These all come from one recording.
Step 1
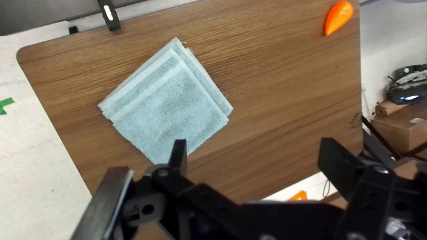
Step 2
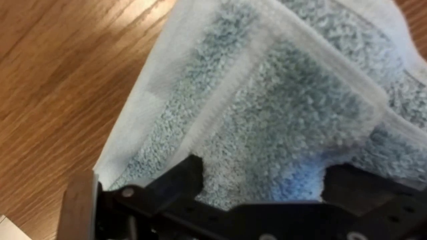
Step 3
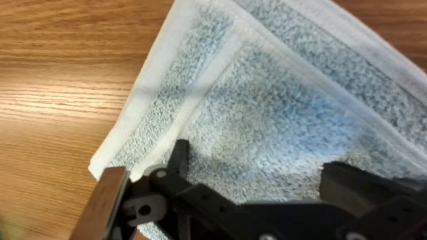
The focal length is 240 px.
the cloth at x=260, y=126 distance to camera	0.133m
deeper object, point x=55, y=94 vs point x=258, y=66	point x=55, y=94
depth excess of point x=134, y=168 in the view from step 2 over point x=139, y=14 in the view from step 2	0.028m
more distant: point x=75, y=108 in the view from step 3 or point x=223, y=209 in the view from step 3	point x=75, y=108 in the view from step 3
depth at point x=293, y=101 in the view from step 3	0.123m
